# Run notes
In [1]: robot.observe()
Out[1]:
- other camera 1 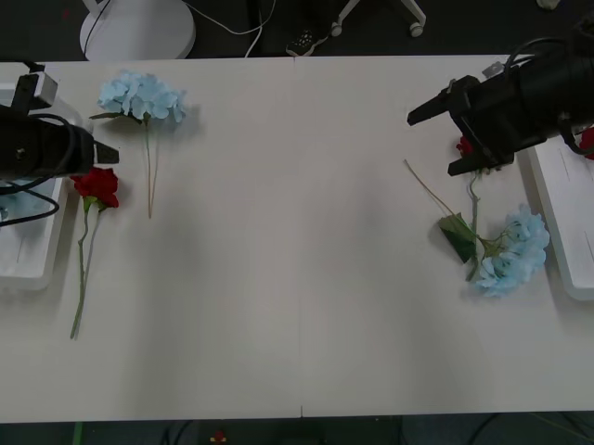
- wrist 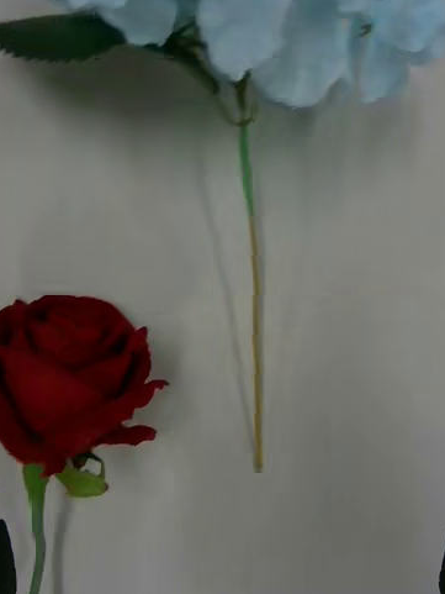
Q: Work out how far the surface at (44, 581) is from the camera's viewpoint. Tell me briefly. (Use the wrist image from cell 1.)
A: Maybe 247 mm.
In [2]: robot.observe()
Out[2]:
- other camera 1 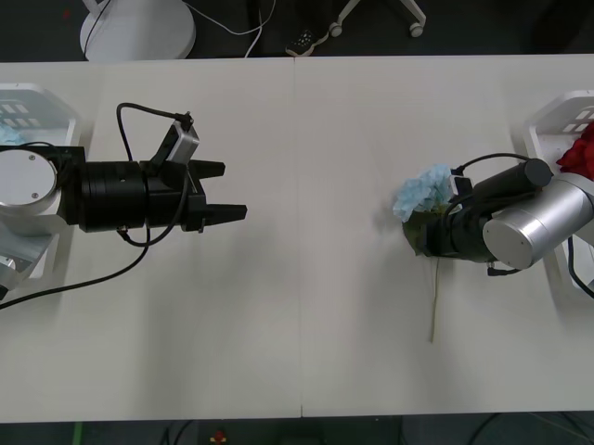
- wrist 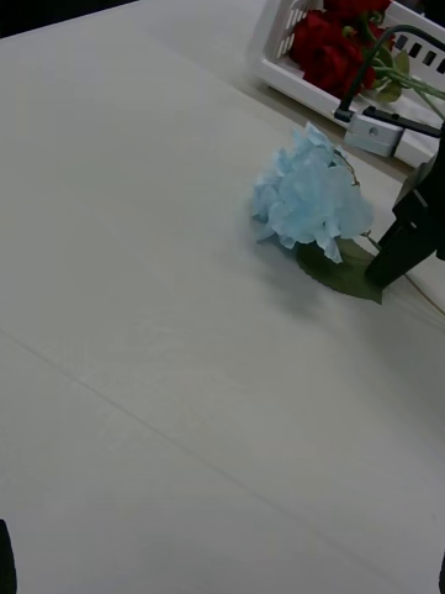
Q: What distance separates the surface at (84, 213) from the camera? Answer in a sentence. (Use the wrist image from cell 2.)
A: The depth is 382 mm.
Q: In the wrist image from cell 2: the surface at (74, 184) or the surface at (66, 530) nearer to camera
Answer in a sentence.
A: That would be the surface at (66, 530).
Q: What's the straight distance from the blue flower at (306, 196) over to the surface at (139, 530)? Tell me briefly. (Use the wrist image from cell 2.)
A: Best guess: 273 mm.
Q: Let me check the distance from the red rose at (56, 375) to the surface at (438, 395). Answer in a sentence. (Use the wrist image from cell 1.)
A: It comes to 217 mm.
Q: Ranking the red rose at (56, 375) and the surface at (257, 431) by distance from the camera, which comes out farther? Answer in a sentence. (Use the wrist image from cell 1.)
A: The surface at (257, 431) is deeper.
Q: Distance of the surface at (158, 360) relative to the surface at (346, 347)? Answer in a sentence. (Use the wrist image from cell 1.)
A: I'd say 106 mm.
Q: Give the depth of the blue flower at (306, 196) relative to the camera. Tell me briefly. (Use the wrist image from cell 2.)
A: Estimated at 395 mm.
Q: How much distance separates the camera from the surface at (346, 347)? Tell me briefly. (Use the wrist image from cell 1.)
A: Estimated at 274 mm.
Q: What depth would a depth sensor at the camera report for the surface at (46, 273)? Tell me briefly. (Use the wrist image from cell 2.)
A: Roughly 333 mm from the viewpoint.
